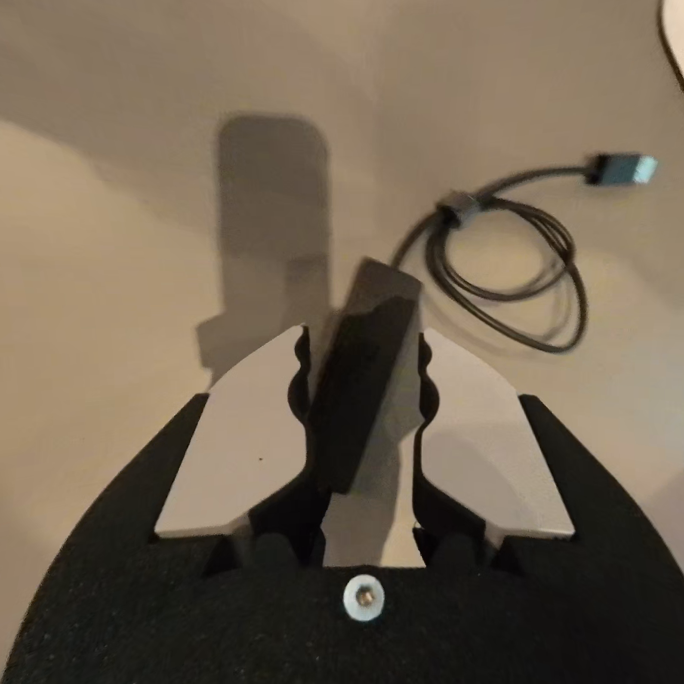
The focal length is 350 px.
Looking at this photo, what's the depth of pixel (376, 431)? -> roughly 17.3 cm
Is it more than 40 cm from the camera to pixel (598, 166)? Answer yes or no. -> no
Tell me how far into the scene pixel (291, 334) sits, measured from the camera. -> roughly 11.9 cm
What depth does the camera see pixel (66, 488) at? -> roughly 15.2 cm
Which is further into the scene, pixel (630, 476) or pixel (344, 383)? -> pixel (630, 476)
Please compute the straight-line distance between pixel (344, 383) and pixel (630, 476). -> roughly 18.9 cm
